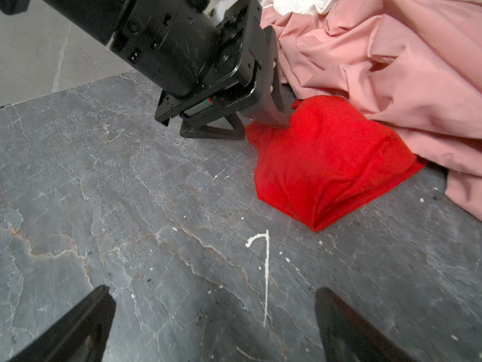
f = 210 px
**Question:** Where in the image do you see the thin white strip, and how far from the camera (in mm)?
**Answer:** (266, 271), 170 millimeters

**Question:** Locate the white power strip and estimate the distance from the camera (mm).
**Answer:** This photo doesn't show any white power strip.

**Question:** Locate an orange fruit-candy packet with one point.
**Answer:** I don't see the orange fruit-candy packet anywhere in the frame.

